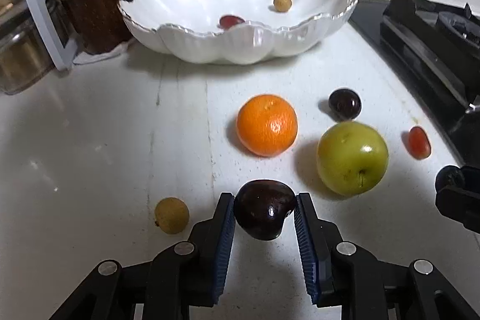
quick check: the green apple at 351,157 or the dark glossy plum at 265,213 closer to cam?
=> dark glossy plum
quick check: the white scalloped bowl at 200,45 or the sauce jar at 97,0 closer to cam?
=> white scalloped bowl
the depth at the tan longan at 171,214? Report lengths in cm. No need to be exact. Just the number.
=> 15
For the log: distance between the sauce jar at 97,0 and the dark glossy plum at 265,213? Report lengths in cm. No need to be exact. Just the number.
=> 31
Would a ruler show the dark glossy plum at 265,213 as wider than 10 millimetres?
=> Yes.
